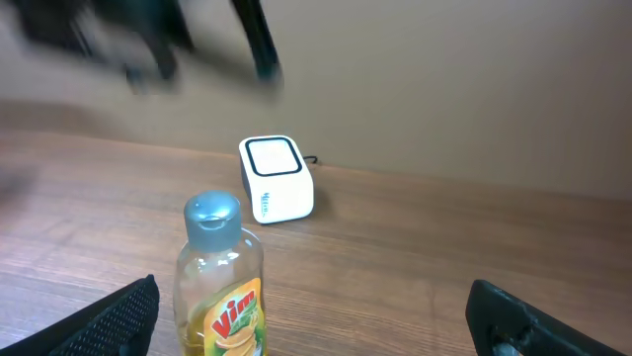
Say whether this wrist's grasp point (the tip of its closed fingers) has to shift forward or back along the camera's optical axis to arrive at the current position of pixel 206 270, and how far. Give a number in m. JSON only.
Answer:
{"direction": "forward", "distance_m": 0.091}

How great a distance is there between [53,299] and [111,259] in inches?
2.54

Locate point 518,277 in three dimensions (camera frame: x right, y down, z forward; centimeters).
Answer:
(24.6, 11.9, 37.8)

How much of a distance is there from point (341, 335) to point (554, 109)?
19.84 inches

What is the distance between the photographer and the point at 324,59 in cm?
55.5

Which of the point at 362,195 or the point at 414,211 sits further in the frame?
the point at 362,195

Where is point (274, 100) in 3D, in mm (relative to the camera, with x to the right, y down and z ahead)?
(-73, -145, 604)

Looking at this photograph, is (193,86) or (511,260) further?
(193,86)

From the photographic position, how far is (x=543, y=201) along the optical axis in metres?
0.551

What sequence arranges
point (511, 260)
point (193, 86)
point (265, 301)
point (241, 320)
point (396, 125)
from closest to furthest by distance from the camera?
point (241, 320), point (265, 301), point (511, 260), point (396, 125), point (193, 86)

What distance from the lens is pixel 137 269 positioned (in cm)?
35.9

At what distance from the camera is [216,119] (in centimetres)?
64.5

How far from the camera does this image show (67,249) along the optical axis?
0.382 meters

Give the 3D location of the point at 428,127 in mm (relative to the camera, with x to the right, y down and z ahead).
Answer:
(206, -90, 572)

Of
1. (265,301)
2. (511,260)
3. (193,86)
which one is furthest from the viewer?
(193,86)

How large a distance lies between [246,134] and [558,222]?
0.559 metres

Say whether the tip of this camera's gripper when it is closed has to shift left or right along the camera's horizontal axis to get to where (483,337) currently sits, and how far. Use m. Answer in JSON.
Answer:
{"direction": "right", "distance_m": 0.047}

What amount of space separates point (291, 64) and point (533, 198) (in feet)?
1.595

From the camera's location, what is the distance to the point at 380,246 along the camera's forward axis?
0.418 metres

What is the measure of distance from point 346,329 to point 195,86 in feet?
1.718

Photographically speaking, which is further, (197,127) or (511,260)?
(197,127)

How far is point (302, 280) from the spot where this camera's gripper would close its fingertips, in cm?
27.5

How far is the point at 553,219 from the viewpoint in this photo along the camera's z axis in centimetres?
49.9

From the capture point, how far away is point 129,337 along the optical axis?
8.1 centimetres

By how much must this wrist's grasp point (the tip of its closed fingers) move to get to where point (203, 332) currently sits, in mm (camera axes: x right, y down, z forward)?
(-66, 60, 99)

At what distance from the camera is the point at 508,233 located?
45.7 centimetres

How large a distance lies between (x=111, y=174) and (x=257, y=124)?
0.276 meters
